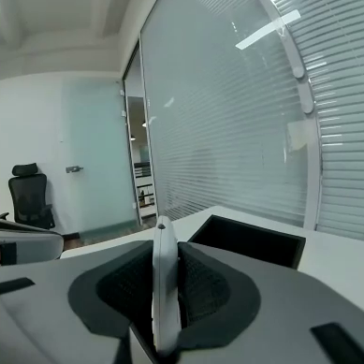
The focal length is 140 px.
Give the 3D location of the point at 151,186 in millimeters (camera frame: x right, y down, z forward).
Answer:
(-545, 85, 2463)

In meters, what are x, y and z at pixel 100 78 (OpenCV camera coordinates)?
(-1.243, -1.613, 1.678)

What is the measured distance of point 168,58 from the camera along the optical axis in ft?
2.553

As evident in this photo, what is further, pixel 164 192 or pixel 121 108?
pixel 121 108

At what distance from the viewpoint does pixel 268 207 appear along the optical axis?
0.484 metres

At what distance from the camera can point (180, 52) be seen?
0.664 meters

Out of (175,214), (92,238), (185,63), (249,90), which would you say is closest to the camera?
(249,90)

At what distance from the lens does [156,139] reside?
113.8 cm

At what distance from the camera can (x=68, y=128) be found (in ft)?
5.099

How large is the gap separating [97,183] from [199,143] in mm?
1772

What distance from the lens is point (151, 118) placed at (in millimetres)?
1137

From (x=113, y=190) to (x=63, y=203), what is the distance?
30.98 inches

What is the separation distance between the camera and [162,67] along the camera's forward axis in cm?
84.9

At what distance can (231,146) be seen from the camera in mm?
572

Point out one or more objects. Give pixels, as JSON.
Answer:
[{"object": "remote control", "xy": [163, 303]}]

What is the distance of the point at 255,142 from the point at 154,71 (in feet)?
3.358

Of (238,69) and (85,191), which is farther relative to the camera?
(85,191)

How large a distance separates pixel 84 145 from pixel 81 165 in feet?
0.998
